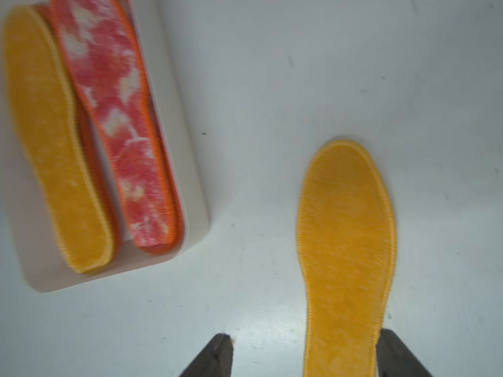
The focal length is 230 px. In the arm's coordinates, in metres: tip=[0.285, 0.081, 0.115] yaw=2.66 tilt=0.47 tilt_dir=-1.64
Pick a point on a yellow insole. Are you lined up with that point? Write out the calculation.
Yellow insole: at (345, 232)
Spot straight below the gripper: (312, 268)
Gap right in the picture ≈ 0.026 m
Gap up in the picture ≈ 0.030 m
Picture right, in the arm's axes = (cos(yaw), sin(yaw)) = (cos(2.66), sin(2.66)) = (-0.886, 0.463)
Picture up, in the arm's axes = (-sin(yaw), cos(yaw)) = (-0.463, -0.886)
Move = gap right · picture right + gap up · picture up = 0.026 · (-0.886, 0.463) + 0.030 · (-0.463, -0.886) = (-0.037, -0.015) m
Goal = tip + move = (0.285, 0.081) + (-0.037, -0.015) = (0.248, 0.066) m
Length of the move = √((-0.037)² + (-0.015)²) = 0.040 m
Lined up (within 0.02 m)? 0.040 ≥ 0.02, so no
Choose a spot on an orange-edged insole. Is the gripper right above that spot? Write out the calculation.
Orange-edged insole: at (94, 31)
Spot straight below the gripper: (312, 268)
Gap right in the picture ≈ -0.192 m
Gap up in the picture ≈ 0.193 m
Picture right, in the arm's axes = (cos(yaw), sin(yaw)) = (cos(2.66), sin(2.66)) = (-0.886, 0.463)
Picture up, in the arm's axes = (-sin(yaw), cos(yaw)) = (-0.463, -0.886)
Move = gap right · picture right + gap up · picture up = -0.192 · (-0.886, 0.463) + 0.193 · (-0.463, -0.886) = (0.081, -0.260) m
Goal = tip + move = (0.285, 0.081) + (0.081, -0.260) = (0.366, -0.179) m
Length of the move = √(0.081² + (-0.260)²) = 0.272 m
Lined up (within 0.02 m)? 0.272 ≥ 0.02, so no
